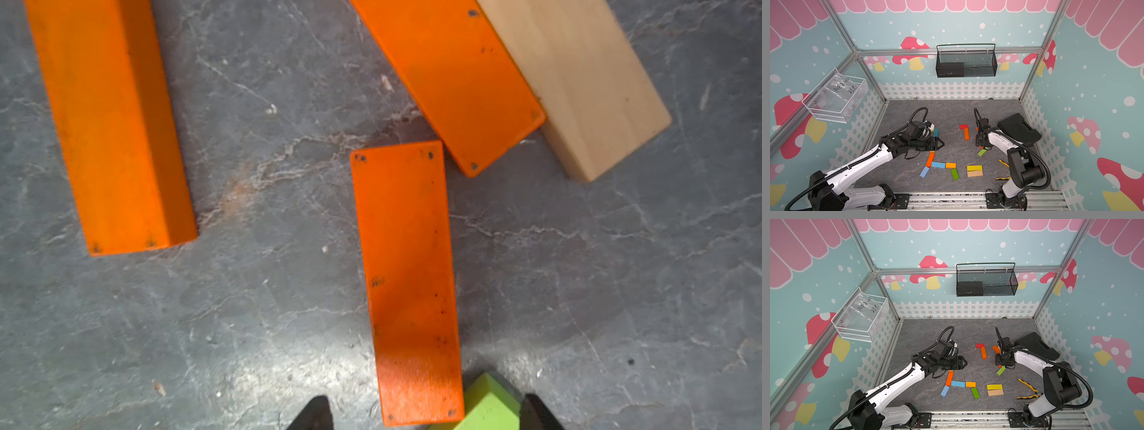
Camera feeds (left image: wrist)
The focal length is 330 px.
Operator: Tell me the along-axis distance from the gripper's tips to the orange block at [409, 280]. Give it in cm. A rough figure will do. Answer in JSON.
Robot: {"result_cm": 3}
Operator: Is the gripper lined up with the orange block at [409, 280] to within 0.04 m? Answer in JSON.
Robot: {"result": true}
